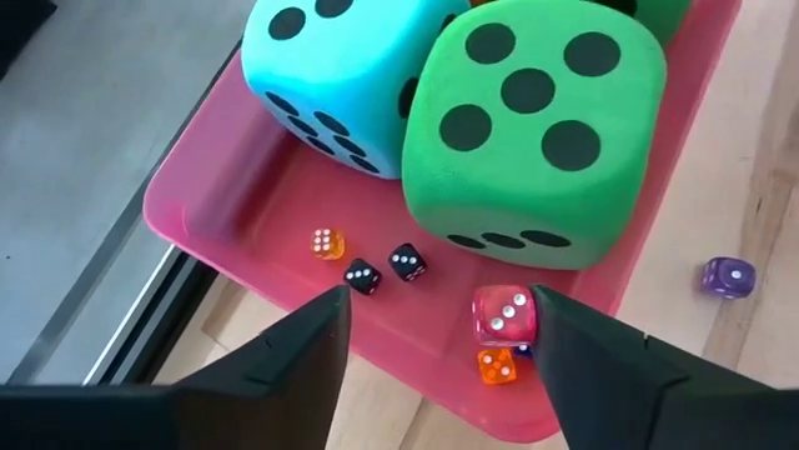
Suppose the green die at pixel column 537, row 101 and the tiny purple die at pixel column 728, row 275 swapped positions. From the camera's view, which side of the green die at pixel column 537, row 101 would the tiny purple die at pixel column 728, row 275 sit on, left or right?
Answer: Left
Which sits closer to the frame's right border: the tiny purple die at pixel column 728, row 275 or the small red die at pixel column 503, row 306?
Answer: The tiny purple die
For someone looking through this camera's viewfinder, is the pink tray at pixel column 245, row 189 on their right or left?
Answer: Left
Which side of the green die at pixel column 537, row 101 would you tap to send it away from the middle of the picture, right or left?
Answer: Left
